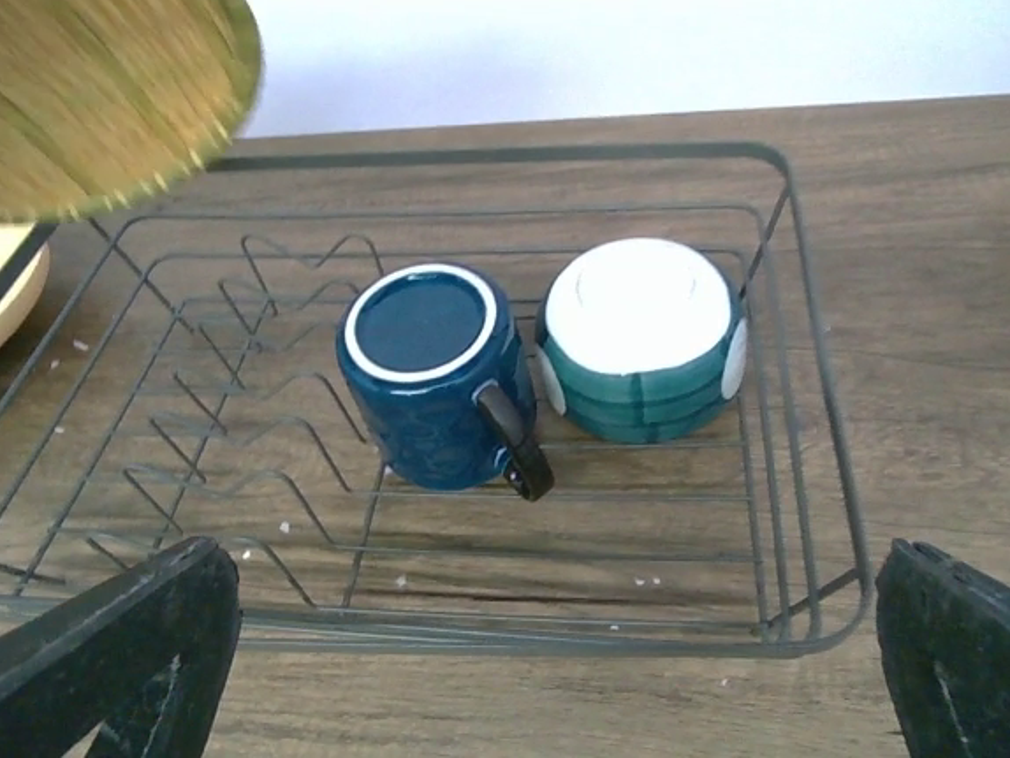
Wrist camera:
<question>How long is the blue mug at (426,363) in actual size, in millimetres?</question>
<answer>114 mm end to end.</answer>
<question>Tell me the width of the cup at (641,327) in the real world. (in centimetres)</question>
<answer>It measures about 10.5 cm.</answer>
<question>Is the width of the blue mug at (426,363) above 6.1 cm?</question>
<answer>Yes.</answer>
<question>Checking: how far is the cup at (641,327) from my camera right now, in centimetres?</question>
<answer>It's 32.5 cm away.</answer>
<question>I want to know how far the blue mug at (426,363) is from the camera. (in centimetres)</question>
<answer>I'd estimate 30.1 cm.</answer>
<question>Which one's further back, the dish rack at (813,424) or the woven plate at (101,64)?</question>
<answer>The farther one is the dish rack.</answer>
